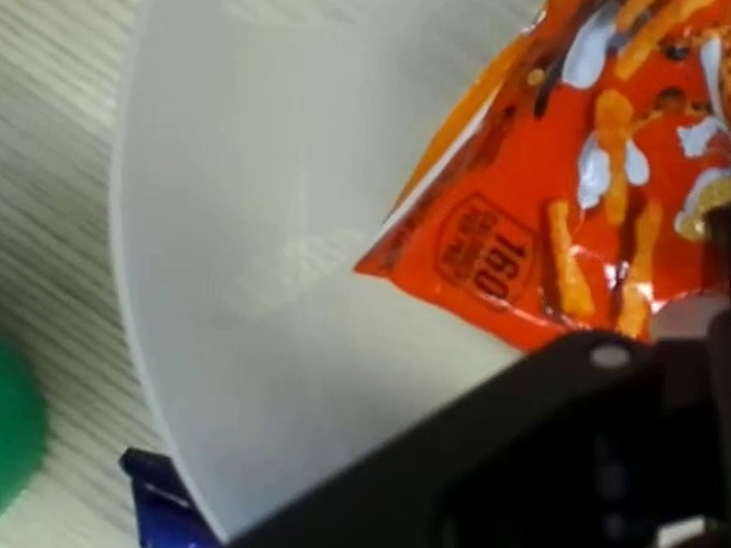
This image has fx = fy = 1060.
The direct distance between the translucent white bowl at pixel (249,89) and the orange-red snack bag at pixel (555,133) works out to 2 inches.
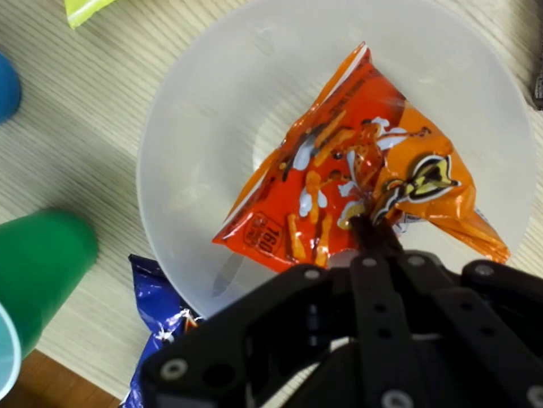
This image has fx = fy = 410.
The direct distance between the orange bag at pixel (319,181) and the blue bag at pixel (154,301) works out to 6 inches.
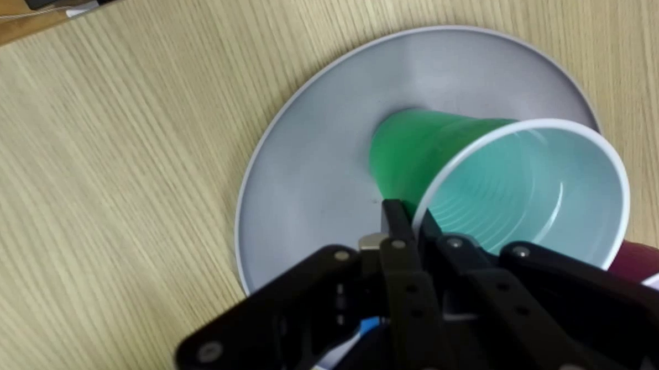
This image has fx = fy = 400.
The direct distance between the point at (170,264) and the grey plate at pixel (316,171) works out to 5 inches.
